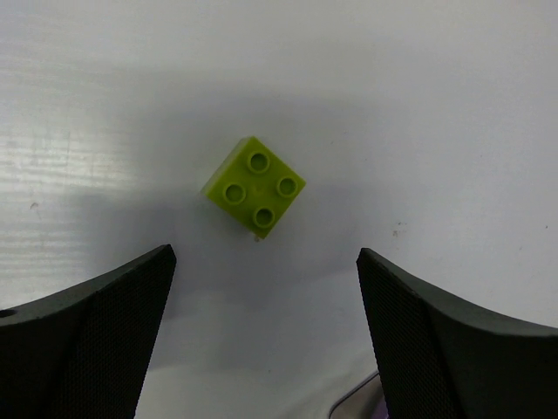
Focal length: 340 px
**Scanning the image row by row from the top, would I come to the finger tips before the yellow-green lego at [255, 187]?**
no

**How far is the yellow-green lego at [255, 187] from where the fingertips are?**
approx 30 mm

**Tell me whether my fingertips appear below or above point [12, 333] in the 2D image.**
above

